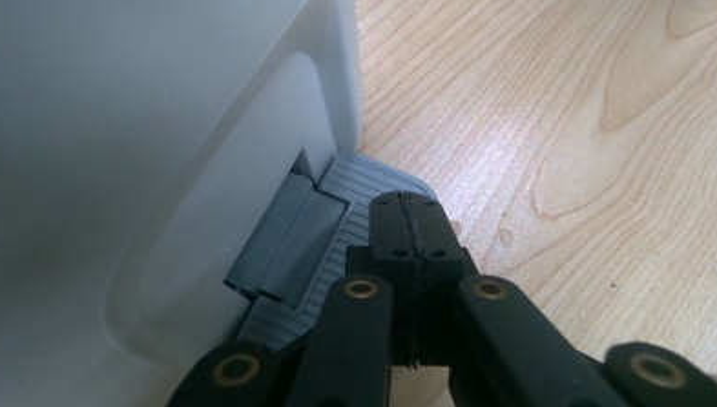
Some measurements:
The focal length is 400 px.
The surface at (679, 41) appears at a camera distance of 15 cm.
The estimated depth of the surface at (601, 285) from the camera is 11 cm.
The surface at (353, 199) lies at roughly 12 cm from the camera.
